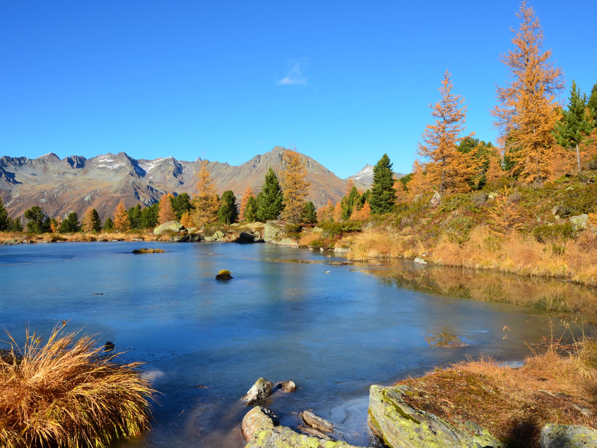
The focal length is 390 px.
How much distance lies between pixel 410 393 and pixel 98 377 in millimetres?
3751

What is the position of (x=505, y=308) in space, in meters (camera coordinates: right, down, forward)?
(6.01, 2.47, 11.28)

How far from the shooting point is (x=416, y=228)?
93.9 feet

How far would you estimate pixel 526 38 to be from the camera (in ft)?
103

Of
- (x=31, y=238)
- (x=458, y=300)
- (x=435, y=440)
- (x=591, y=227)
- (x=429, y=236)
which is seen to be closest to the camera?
(x=435, y=440)

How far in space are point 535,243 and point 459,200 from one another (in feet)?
35.2

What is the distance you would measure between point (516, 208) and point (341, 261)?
10976mm

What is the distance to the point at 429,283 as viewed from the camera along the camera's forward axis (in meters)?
16.0

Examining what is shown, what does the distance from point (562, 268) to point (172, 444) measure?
55.3 feet

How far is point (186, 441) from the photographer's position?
14.5ft

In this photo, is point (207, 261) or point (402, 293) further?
point (207, 261)

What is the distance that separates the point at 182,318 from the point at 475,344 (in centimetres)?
718

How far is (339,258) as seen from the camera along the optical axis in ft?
92.6

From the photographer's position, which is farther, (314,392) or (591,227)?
(591,227)

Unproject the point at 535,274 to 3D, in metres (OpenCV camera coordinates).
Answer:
(10.27, 2.19, 16.78)

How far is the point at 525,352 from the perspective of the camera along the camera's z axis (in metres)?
7.32

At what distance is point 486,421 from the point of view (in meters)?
4.20

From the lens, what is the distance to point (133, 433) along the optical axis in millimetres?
4500

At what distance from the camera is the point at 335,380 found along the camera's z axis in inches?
243

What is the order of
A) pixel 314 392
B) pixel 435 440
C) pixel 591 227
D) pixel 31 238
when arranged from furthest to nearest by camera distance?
pixel 31 238, pixel 591 227, pixel 314 392, pixel 435 440

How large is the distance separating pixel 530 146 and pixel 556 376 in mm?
27351

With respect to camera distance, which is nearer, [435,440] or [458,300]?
[435,440]

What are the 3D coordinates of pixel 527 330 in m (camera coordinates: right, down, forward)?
(5.30, 2.46, 8.98)
